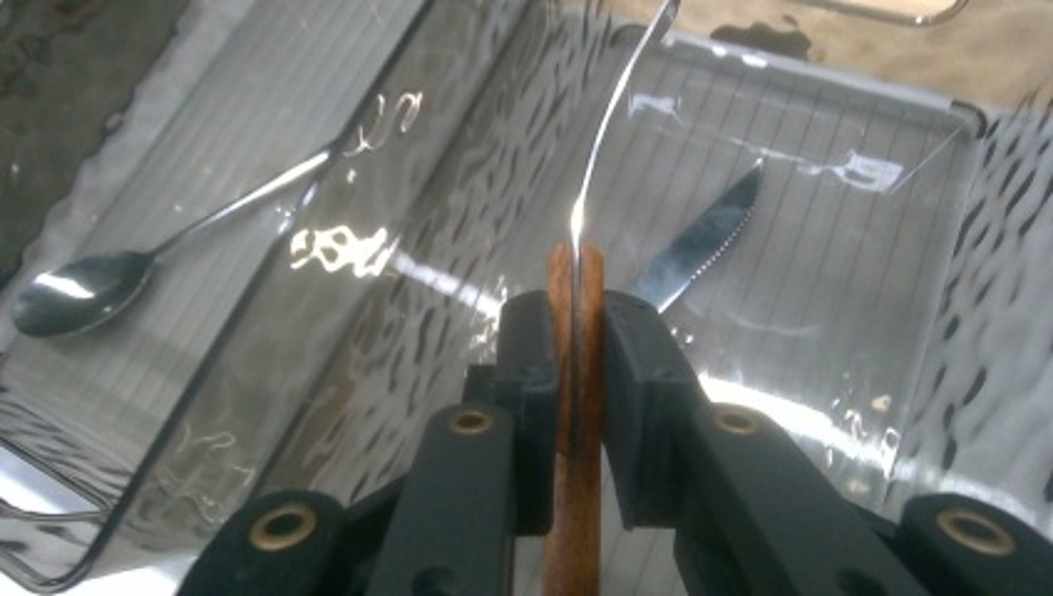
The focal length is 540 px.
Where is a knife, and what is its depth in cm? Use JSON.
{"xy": [704, 242], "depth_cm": 19.9}
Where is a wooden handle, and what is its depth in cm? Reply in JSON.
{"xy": [572, 542], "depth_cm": 8.4}
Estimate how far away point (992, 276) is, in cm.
15.9
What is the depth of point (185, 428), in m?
0.13
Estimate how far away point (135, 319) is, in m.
0.22
